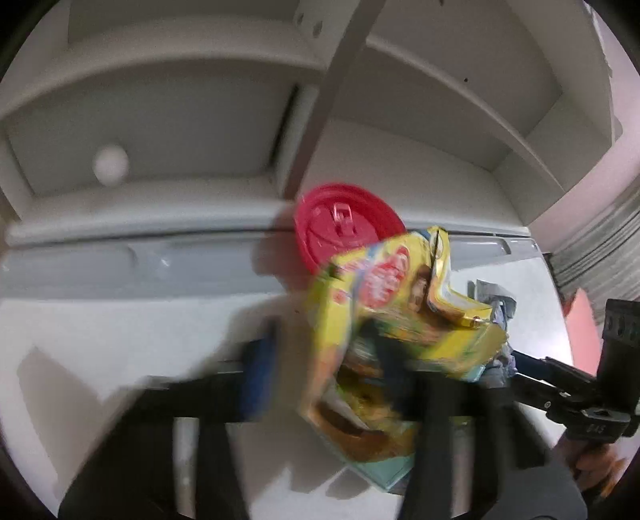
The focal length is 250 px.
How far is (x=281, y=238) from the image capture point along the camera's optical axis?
0.539ft

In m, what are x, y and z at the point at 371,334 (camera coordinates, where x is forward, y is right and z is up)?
(0.096, 0.021, -0.030)

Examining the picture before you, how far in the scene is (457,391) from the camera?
0.197ft

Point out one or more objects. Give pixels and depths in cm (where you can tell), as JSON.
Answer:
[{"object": "red lid", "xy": [344, 224], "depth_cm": 17.0}, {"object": "yellow snack box", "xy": [396, 320], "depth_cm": 12.1}, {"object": "round knob", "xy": [110, 164]}]

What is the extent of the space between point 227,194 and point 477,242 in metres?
0.279

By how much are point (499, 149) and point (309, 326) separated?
0.500m

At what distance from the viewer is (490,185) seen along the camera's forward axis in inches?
14.92

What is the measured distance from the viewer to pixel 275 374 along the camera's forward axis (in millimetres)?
121

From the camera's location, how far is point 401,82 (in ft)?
0.753

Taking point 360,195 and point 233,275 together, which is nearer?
point 233,275

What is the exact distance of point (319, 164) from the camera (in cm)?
21.1

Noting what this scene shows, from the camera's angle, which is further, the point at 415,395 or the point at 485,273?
the point at 485,273

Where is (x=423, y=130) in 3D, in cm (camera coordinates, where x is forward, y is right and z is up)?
(30.7, 15.3, 19.3)

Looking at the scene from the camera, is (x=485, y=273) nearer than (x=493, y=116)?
No

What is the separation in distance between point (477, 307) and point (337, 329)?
4.30 inches

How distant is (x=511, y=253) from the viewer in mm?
290

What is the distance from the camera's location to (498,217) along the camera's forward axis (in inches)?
12.66

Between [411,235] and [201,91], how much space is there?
0.479 ft
